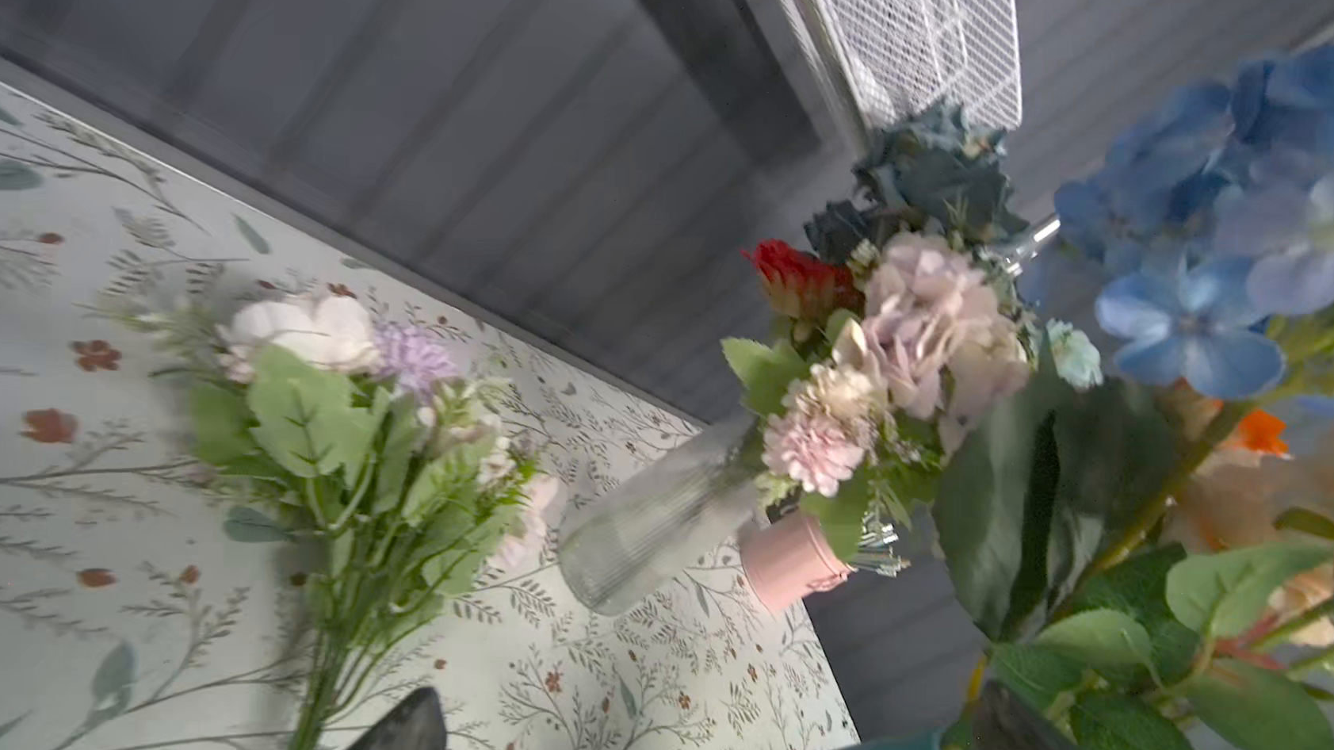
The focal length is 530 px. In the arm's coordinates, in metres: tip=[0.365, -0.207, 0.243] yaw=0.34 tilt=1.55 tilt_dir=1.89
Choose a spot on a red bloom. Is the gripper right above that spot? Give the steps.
Red bloom: at (808, 288)
Where the gripper would land: below the image
Offset right in the image ≈ 0.040 m
Offset up in the image ≈ 0.246 m
Image right, in the arm's axes = (cos(yaw), sin(yaw)) = (cos(0.34), sin(0.34)) = (0.943, 0.333)
Image up, in the arm's axes = (-sin(yaw), cos(yaw)) = (-0.333, 0.943)
Move = offset right × image right + offset up × image up = 0.040 × (0.943, 0.333) + 0.246 × (-0.333, 0.943) = (-0.044, 0.245) m
Target = tip + move = (0.365, -0.207) + (-0.044, 0.245) = (0.321, 0.038) m
Length of the move = √((-0.044)² + 0.245²) = 0.249 m
Lined up (within 0.02 m)? 0.249 ≥ 0.02, so no
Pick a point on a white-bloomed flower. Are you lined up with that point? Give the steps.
White-bloomed flower: at (322, 327)
Where the gripper would land: below the image
Offset right in the image ≈ -0.114 m
Offset up in the image ≈ 0.162 m
Image right, in the arm's axes = (cos(yaw), sin(yaw)) = (cos(0.34), sin(0.34)) = (0.943, 0.333)
Image up, in the arm's axes = (-sin(yaw), cos(yaw)) = (-0.333, 0.943)
Move = offset right × image right + offset up × image up = -0.114 × (0.943, 0.333) + 0.162 × (-0.333, 0.943) = (-0.161, 0.115) m
Target = tip + move = (0.365, -0.207) + (-0.161, 0.115) = (0.204, -0.092) m
Length of the move = √((-0.161)² + 0.115²) = 0.198 m
Lined up (within 0.02 m)? 0.198 ≥ 0.02, so no
